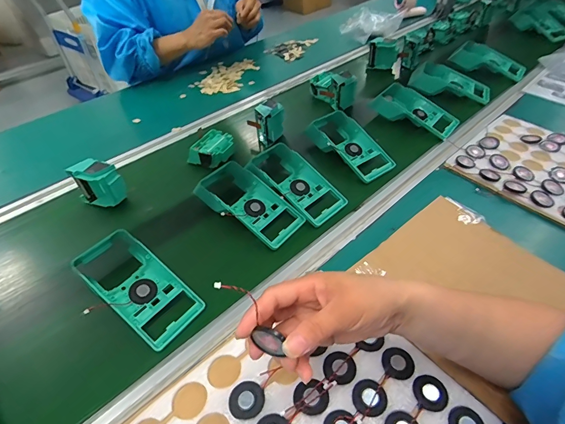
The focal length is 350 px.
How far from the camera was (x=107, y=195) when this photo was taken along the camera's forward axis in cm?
62.4

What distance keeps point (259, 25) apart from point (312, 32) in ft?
0.733

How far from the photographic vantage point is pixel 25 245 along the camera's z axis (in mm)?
592

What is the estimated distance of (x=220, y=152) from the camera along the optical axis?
0.681 meters

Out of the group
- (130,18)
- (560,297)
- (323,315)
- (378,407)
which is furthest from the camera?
(130,18)

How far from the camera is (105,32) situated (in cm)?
91.6

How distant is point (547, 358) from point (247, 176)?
1.559ft

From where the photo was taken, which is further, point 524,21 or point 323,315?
point 524,21

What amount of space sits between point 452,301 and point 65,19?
266.2 centimetres

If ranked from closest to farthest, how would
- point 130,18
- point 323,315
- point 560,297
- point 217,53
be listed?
point 323,315 < point 560,297 < point 130,18 < point 217,53

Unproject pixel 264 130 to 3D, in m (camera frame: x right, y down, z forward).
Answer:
(-0.037, -0.170, 0.732)

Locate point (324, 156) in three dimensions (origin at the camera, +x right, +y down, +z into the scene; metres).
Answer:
(0.088, -0.115, 0.730)

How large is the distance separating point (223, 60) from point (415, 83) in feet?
2.002

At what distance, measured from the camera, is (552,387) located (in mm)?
297

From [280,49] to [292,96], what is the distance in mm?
312

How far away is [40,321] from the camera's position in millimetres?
489

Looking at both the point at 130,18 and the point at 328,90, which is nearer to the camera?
the point at 328,90

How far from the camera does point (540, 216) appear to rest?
1.850 ft

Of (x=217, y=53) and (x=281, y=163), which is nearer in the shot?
(x=281, y=163)

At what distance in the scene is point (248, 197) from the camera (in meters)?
0.623

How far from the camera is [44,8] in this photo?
2164 millimetres

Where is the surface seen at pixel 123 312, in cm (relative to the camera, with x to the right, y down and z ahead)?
(-20.1, 12.8, 45.2)

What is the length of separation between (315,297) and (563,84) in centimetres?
103.4
